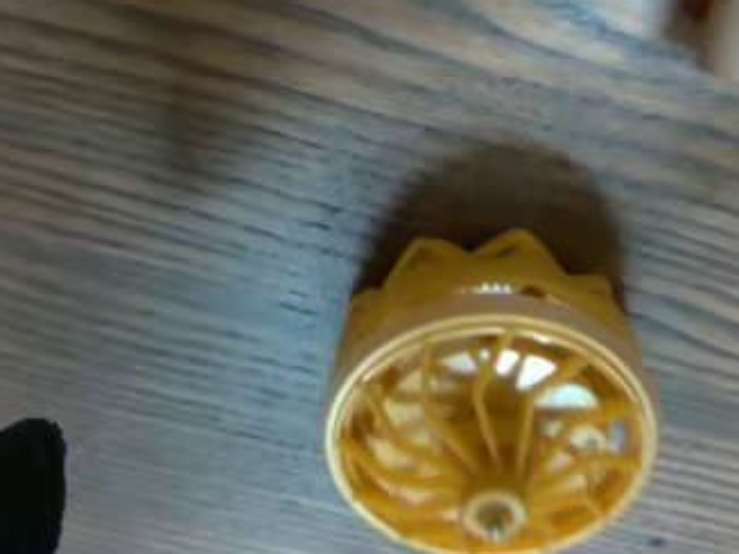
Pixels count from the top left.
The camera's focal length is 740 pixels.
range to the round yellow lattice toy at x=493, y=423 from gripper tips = 14 mm
